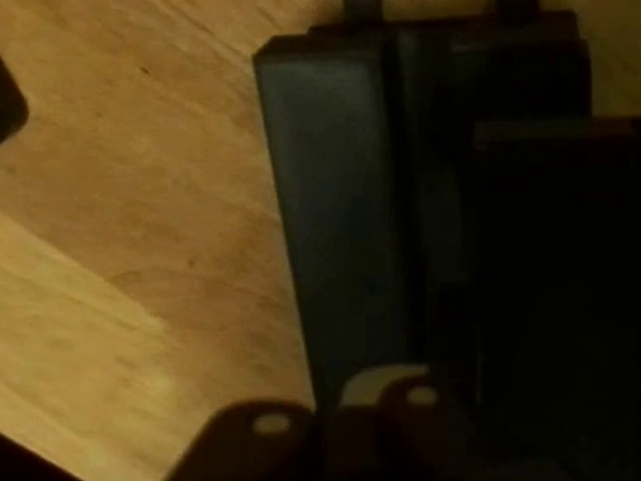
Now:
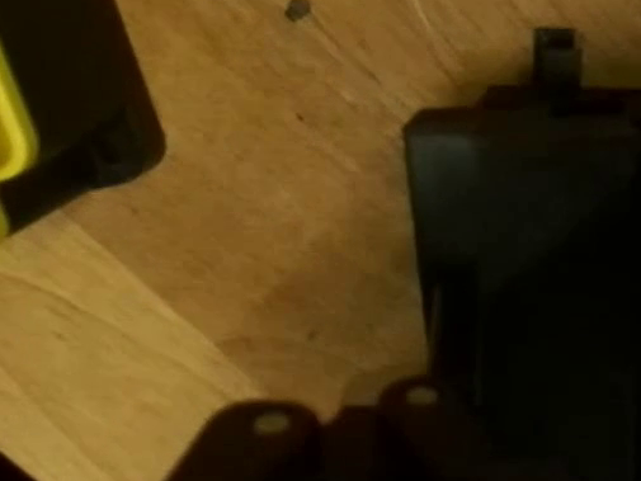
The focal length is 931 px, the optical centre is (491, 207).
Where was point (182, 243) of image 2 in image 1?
[59, 193]
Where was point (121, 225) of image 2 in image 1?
[0, 183]
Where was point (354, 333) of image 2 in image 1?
[228, 257]
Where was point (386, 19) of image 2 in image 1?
out of view
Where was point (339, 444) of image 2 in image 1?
on the gripper
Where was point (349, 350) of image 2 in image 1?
[226, 273]
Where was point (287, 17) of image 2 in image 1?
out of view
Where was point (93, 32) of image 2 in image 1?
out of view
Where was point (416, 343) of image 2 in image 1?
[284, 260]
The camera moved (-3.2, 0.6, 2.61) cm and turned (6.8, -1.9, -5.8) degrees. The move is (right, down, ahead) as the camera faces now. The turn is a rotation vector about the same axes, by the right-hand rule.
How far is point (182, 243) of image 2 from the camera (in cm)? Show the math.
Same point in image 1: (59, 193)
Lens distortion: small
With the camera's turn undone = (59, 193) rotated by (-6.8, 1.9, 5.8) degrees = (93, 261)
Disparity in x = 93 - 182 = -89 px
Pixels from centre = 93 - 491 = -398 px
Depth = (focal length × move right - pixels from centre × move ahead) / disparity = (931 × (-3.2) - (-398) × 2.61) / (-89) = (-2979.2 - (-1038.78)) / (-89) = -1940.42 / (-89) = 21.8 cm
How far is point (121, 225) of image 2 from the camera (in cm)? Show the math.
Same point in image 1: (0, 183)
Lens distortion: small
With the camera's turn undone = (0, 183) rotated by (-6.8, 1.9, 5.8) degrees = (38, 246)
Disparity in x = 38 - 121 = -83 px
Pixels from centre = 38 - 491 = -453 px
Depth = (focal length × move right - pixels from centre × move ahead) / disparity = (931 × (-3.2) - (-453) × 2.61) / (-83) = (-2979.2 - (-1182.33)) / (-83) = -1796.87 / (-83) = 21.6 cm
